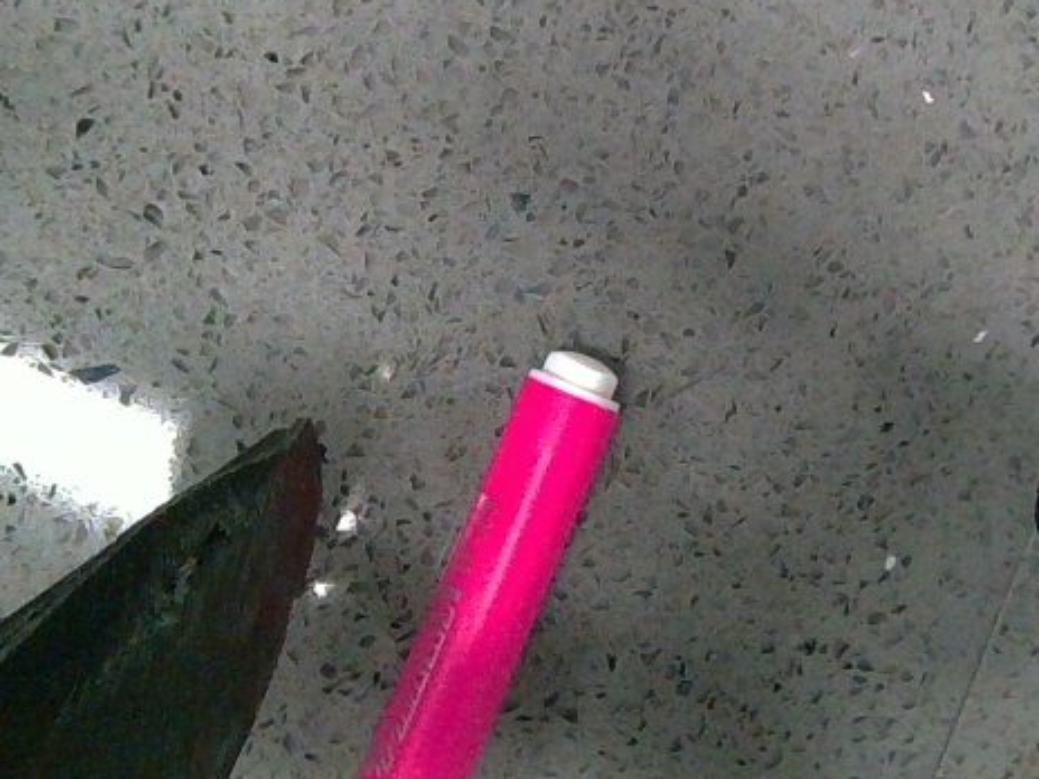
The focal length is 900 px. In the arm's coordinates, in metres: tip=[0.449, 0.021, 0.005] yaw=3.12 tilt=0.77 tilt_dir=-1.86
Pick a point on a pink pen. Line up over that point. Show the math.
Pink pen: at (442, 708)
Spot straight below the gripper: (611, 467)
Gap right in the image ~ -0.022 m
Gap up in the image ~ -0.032 m
Image right, in the arm's axes = (cos(yaw), sin(yaw)) = (cos(3.12), sin(3.12)) = (-1.000, 0.022)
Image up, in the arm's axes = (-sin(yaw), cos(yaw)) = (-0.022, -1.000)
Move = gap right * image right + gap up * image up = -0.022 * (-1.000, 0.022) + (-0.032) * (-0.022, -1.000) = (0.023, 0.032) m
Goal = tip + move = (0.449, 0.021) + (0.023, 0.032) = (0.472, 0.053) m
Distance to move = sqrt(0.023**2 + 0.032**2) = 0.039 m
Already lined up (within 0.02 m)? 0.039 >= 0.02, so no
